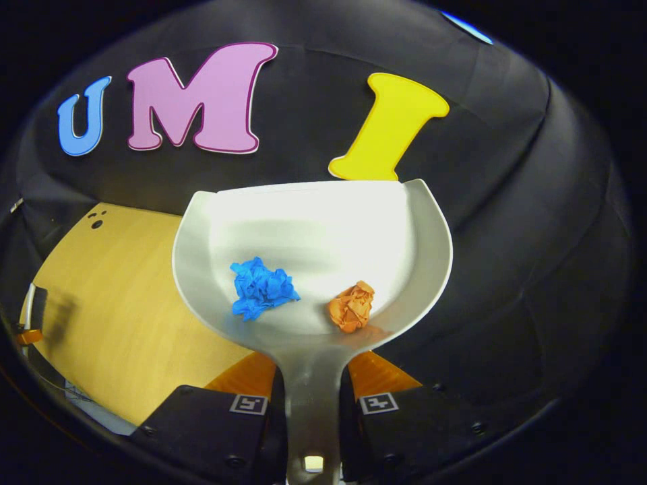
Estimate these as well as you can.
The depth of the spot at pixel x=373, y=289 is 14.2 cm.
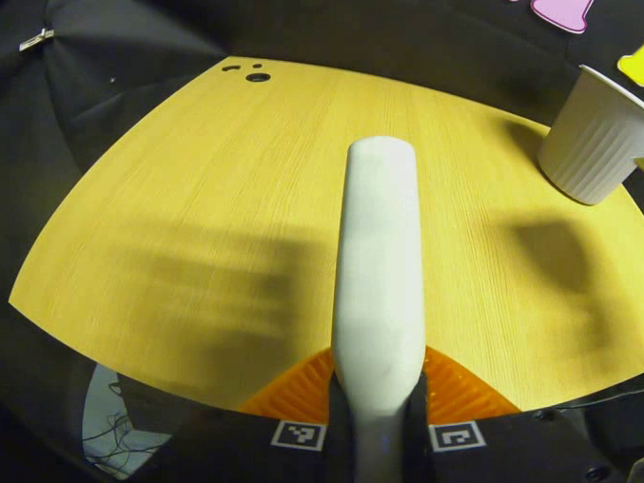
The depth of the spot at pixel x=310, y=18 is 51.1 cm.
